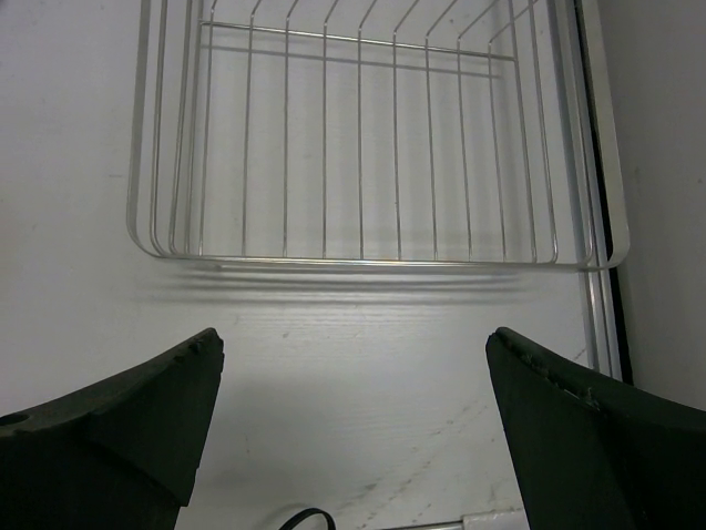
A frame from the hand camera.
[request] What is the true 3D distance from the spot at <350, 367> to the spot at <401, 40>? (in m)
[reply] About 0.294 m.
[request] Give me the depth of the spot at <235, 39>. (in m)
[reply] About 0.367 m.
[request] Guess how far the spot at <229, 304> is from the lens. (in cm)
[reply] About 32.9 cm.
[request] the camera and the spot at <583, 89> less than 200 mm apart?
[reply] No.
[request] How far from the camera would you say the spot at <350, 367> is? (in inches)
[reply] About 13.3 in.
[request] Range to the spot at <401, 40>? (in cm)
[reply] About 39.6 cm.
